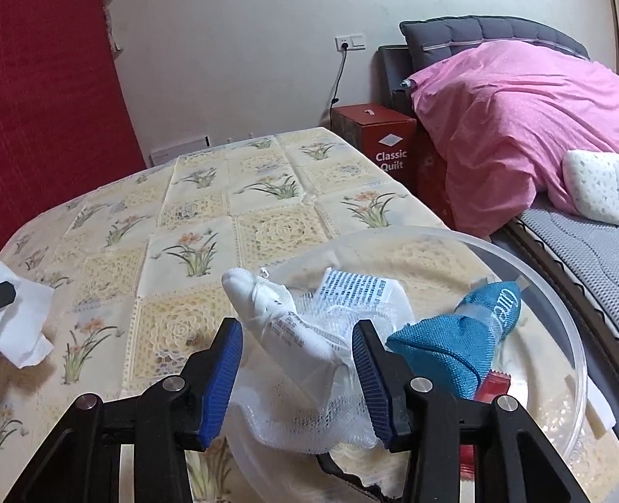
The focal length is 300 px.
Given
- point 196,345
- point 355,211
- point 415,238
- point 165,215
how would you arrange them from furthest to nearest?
point 165,215
point 355,211
point 415,238
point 196,345

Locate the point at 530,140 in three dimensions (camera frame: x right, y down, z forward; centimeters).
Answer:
(68.3, -33.6, 70.5)

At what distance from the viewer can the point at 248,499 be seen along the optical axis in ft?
0.399

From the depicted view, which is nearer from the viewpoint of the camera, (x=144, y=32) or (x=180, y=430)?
(x=180, y=430)

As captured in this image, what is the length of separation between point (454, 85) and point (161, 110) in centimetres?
156.8

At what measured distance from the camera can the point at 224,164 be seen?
482 mm

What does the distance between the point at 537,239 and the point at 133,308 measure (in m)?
0.963

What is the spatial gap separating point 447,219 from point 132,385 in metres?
1.222

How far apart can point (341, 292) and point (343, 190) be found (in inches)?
7.45

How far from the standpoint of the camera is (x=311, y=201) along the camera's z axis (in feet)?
1.148

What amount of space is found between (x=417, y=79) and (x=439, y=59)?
0.731 feet

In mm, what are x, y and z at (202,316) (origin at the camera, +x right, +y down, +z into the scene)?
(-86, 53, 232)

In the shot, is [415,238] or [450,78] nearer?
[415,238]

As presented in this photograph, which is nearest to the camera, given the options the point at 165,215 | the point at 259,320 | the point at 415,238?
the point at 259,320

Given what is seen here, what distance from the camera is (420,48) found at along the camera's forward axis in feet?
4.105

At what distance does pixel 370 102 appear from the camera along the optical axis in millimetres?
1642

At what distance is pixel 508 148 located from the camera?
74.2 centimetres

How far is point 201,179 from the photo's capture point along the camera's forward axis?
443 millimetres

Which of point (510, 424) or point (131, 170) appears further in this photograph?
point (131, 170)

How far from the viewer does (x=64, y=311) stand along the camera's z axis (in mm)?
248

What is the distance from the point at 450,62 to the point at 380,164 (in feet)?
2.287

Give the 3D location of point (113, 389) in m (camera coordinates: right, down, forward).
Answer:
(-0.147, 0.106, 0.178)

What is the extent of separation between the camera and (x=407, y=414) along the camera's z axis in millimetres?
69
